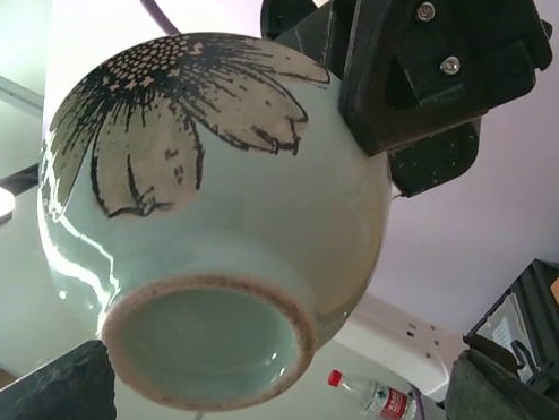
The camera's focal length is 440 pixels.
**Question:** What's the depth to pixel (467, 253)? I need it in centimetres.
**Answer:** approximately 75.3 centimetres

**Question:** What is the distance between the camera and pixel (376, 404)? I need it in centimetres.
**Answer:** approximately 88.6 centimetres

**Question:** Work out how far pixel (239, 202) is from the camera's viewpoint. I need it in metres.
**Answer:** approximately 0.098 metres

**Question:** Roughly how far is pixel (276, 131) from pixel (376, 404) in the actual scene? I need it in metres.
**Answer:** approximately 0.903 metres

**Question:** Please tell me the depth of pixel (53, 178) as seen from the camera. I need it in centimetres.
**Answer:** approximately 11.0 centimetres

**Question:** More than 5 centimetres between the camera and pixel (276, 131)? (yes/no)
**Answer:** yes

